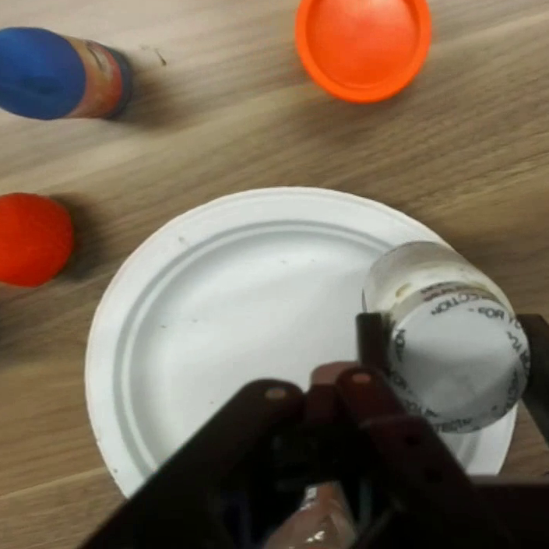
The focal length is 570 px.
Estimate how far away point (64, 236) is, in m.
0.262
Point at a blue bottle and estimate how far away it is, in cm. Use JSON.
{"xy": [34, 75], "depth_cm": 19.5}
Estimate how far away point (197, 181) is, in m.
0.281
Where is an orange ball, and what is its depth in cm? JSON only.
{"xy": [17, 240], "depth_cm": 24.7}
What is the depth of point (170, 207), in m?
0.285
